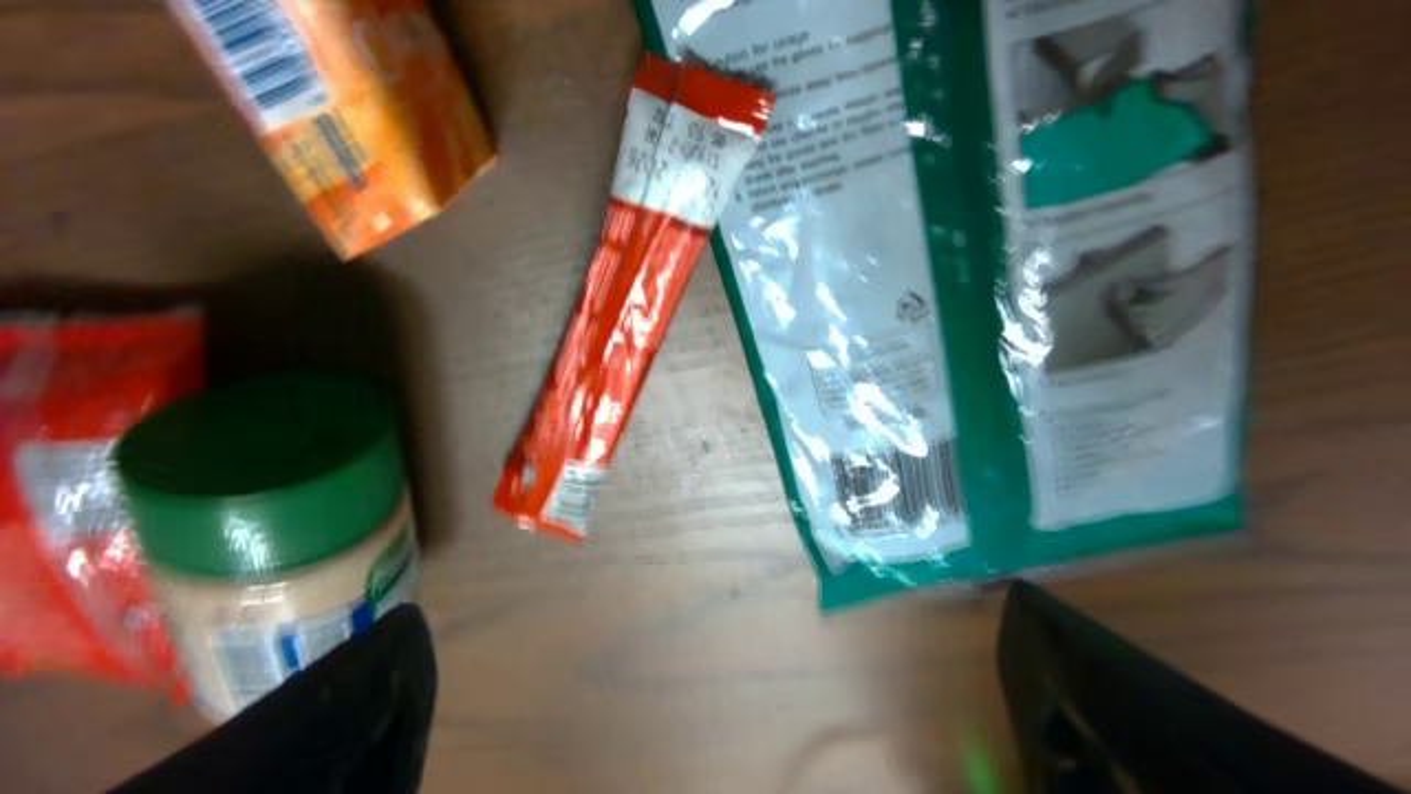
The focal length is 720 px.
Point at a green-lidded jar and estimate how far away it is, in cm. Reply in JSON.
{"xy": [261, 473], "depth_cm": 17.2}
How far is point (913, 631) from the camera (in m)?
0.27
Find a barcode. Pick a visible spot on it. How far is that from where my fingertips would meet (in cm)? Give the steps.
Where the fingertips would meet: at (697, 656), depth: about 9.5 cm
Barcode: at (898, 488), depth: about 21.9 cm
Ahead = object depth - fingertip depth = 21.9 - 9.5 = 12.4 cm
Right of the fingertips: about 6.1 cm
Down from the fingertips: about -0.6 cm
Straight-line distance = sqrt(ahead^2 + right^2 + down^2) = sqrt(12.4^2 + 6.1^2 + (-0.6)^2) = 13.8 cm
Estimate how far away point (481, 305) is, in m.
0.21
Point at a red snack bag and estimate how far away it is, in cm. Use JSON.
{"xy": [697, 113], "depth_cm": 16.6}
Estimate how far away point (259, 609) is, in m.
0.18
